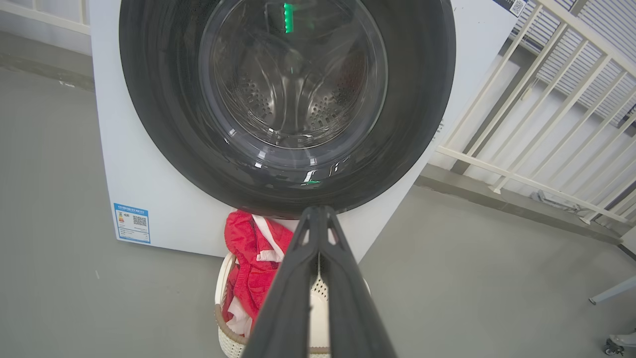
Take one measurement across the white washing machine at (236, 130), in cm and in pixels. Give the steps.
Real size ~ 64.0 cm
Edges: (100, 130), (447, 130)
Apparent size = 447 - 100 = 347 px
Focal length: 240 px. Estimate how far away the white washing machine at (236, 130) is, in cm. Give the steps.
Distance from the camera = focal length * real size / apparent size = 240 * 64.0 / 347 = 44.3 cm
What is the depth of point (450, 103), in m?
0.442
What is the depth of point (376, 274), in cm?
81.0
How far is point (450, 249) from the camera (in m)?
1.105
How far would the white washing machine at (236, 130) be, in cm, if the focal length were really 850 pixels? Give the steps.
Distance from the camera = focal length * real size / apparent size = 850 * 64.0 / 347 = 156.8 cm
